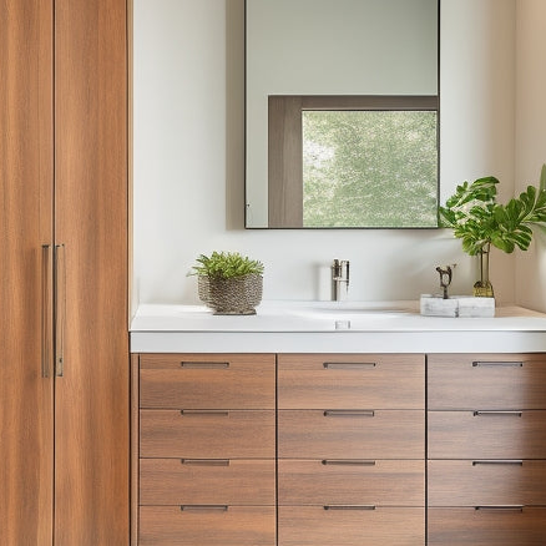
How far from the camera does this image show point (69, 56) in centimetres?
284

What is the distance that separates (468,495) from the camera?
9.63 feet

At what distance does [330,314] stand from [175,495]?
815 millimetres

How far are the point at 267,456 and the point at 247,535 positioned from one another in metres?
0.27

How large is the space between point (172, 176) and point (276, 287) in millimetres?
592

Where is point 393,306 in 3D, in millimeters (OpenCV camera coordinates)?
(456, 125, 3388)

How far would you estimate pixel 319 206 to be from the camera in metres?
3.37

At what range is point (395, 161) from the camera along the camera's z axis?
11.1 ft

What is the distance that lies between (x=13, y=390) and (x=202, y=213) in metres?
1.00

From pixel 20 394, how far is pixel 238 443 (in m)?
0.75

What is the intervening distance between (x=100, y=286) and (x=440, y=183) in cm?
140

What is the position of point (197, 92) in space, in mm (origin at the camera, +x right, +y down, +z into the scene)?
(-293, -701, 3345)

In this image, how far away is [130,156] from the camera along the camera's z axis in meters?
2.91

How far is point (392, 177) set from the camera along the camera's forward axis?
3.39m

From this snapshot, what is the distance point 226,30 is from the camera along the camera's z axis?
132 inches

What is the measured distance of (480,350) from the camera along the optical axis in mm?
2908

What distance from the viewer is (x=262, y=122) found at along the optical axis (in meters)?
3.34

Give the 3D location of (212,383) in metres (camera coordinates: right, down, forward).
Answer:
(-0.20, 0.36, 2.87)
